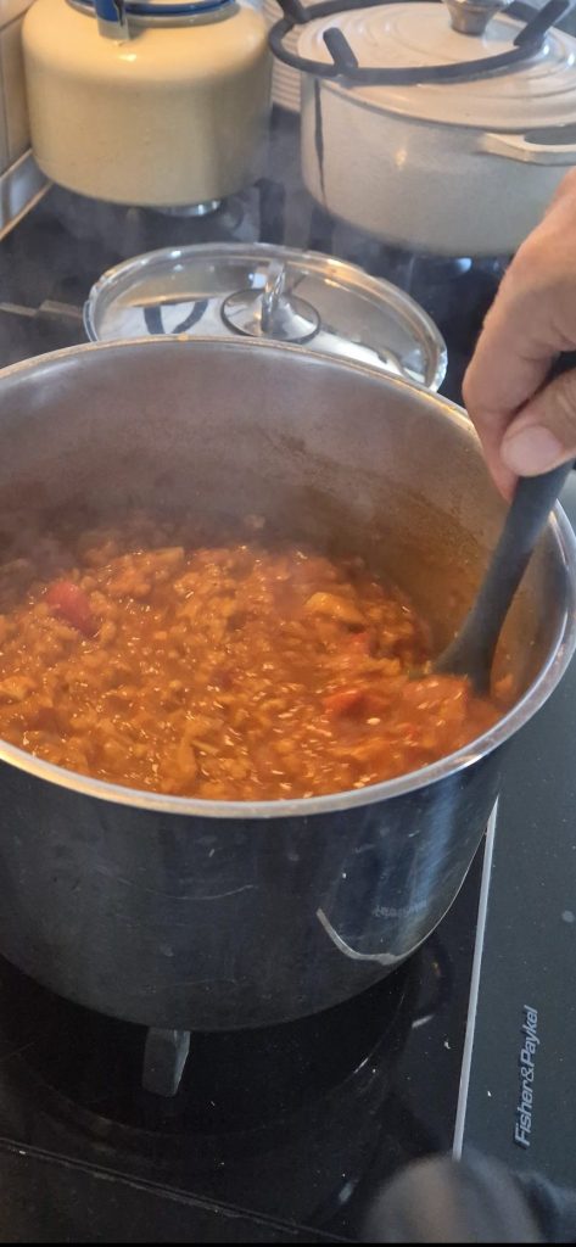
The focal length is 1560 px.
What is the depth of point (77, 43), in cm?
103.7
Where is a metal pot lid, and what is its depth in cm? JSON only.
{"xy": [268, 306], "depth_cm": 104.0}
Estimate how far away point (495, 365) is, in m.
0.71
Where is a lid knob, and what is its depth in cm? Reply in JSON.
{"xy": [270, 311], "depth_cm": 104.4}
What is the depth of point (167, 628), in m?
0.91
